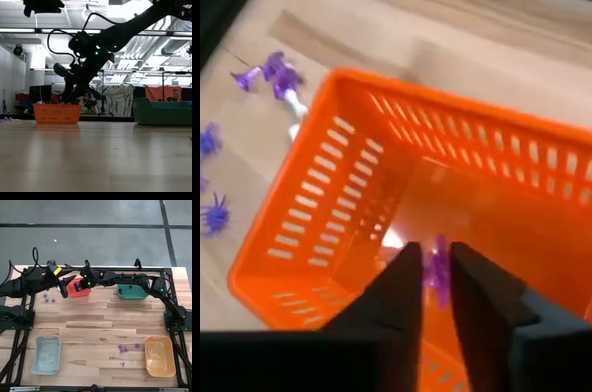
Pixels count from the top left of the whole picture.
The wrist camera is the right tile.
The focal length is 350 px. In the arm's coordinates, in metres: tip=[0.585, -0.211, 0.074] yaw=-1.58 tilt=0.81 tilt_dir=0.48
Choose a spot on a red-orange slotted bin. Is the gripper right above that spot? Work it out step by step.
Red-orange slotted bin: pixel (488, 207)
Where the gripper would land: (491, 277)
Offset right in the picture ~ 0.002 m
Offset up in the picture ~ 0.033 m
Picture right, in the arm's axes = (cos(yaw), sin(yaw)) = (cos(-1.58), sin(-1.58)) = (-0.009, -1.000)
Picture up, in the arm's axes = (-sin(yaw), cos(yaw)) = (1.000, -0.009)
Move = offset right * picture right + offset up * picture up = 0.002 * (-0.009, -1.000) + 0.033 * (1.000, -0.009) = (0.033, -0.002) m
Target = tip + move = (0.585, -0.211) + (0.033, -0.002) = (0.618, -0.213) m
Distance to move = sqrt(0.033**2 + (-0.002)**2) = 0.033 m
Lined up (within 0.02 m)? 0.033 >= 0.02, so no
